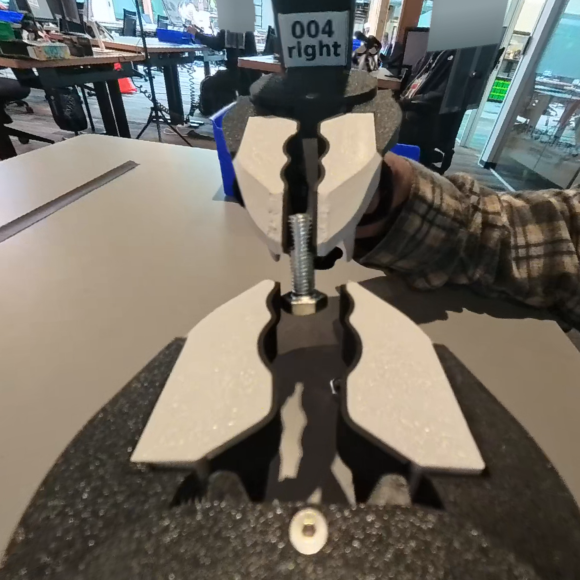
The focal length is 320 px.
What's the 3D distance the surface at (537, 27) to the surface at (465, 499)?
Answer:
Looks like 4.590m.
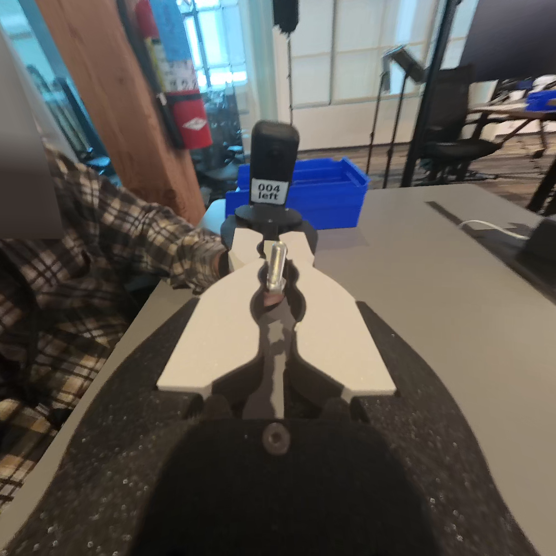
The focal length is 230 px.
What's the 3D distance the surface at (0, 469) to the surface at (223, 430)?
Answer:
Looks like 0.331m.
